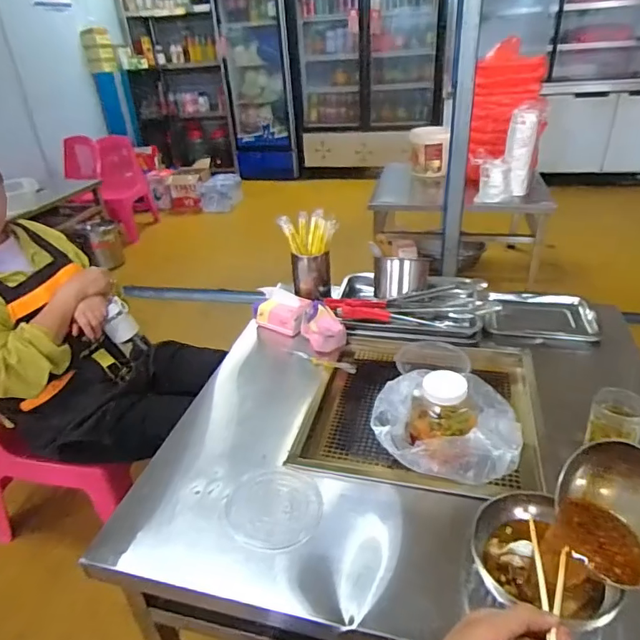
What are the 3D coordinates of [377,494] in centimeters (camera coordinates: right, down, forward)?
(8.7, 26.7, 73.5)

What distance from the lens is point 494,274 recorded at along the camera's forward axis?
2.50m

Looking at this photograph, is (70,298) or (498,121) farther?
(498,121)

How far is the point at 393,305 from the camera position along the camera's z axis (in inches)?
45.24

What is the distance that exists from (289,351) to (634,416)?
680mm

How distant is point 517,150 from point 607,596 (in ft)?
5.95

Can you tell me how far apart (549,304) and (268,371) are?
28.05 inches

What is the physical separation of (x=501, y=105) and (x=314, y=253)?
4.941 ft

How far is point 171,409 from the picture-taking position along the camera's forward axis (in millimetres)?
1212

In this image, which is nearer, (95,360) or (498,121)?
(95,360)

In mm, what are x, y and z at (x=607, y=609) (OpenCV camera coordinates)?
(328, 331, 548)

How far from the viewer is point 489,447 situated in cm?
75.6

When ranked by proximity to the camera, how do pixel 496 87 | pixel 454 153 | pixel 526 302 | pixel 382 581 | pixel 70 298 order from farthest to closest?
1. pixel 496 87
2. pixel 454 153
3. pixel 526 302
4. pixel 70 298
5. pixel 382 581

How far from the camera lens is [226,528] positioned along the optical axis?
715 mm

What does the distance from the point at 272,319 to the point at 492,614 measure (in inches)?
31.96

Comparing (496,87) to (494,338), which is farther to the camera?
(496,87)

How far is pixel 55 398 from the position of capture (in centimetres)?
109.4

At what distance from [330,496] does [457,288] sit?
65.4 centimetres

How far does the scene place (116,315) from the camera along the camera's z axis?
1.16 meters

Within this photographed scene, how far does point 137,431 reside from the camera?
3.800 feet

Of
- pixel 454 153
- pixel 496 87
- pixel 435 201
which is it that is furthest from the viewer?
pixel 435 201

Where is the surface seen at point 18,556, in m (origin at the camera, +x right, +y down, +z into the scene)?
(-0.820, 0.644, 1.307)

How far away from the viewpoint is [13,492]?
135.4cm
